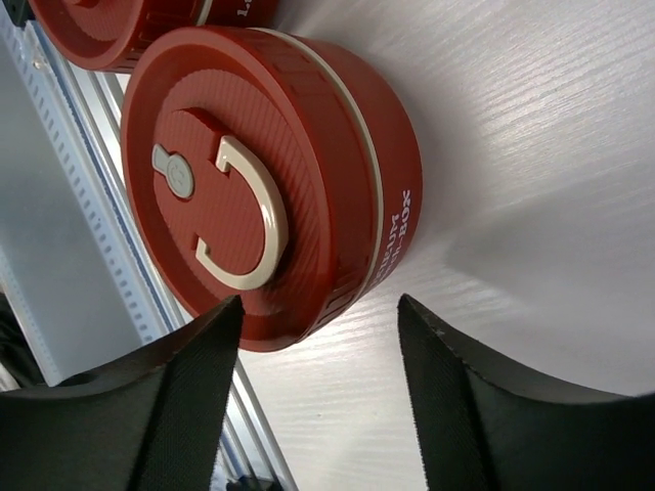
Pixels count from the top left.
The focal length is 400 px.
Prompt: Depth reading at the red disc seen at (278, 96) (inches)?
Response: Approx. 4.3 in.

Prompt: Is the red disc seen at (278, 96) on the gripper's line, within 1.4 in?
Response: No.

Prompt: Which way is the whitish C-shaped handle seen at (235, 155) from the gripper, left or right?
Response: Left.

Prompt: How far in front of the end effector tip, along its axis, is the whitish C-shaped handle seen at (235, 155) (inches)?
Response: Approx. 1.0 in.

